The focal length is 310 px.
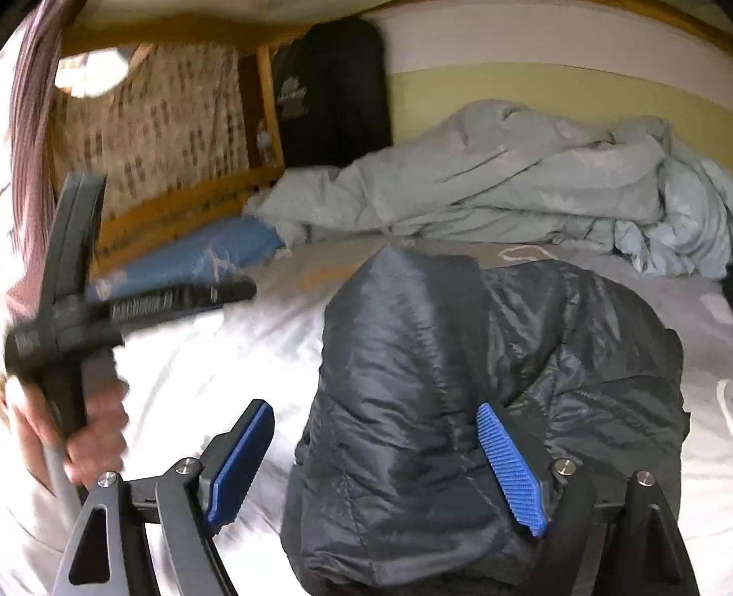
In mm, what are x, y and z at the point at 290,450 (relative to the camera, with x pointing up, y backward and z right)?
(-151, -276, -77)

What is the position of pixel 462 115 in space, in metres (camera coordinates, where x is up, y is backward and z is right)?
(0.542, -0.768, 0.275)

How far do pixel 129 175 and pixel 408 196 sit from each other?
874 mm

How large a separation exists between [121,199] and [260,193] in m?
0.542

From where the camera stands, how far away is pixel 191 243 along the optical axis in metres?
0.773

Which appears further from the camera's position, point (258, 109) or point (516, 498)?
point (258, 109)

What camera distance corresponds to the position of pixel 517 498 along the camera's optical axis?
0.215 ft

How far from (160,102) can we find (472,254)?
111.0 cm

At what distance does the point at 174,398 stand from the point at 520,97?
3.791 ft

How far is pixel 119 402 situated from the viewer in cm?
13.4

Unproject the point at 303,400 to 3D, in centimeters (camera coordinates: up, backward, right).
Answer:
(-11.8, -34.0, -7.3)

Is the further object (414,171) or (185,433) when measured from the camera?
(414,171)

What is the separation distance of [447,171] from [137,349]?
77.2cm

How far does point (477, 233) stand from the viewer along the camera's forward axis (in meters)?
0.709

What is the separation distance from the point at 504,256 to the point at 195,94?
1.160 metres

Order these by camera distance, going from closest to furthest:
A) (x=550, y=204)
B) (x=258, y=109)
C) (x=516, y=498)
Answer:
(x=516, y=498), (x=550, y=204), (x=258, y=109)

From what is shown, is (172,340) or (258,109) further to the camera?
(258,109)

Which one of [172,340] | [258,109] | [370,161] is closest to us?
[172,340]

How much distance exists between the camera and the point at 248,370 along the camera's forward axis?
15.63 inches

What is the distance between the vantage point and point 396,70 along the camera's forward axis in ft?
2.914

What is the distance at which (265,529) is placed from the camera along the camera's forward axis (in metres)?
0.196

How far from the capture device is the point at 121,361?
0.443 metres

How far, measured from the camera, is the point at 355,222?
848mm
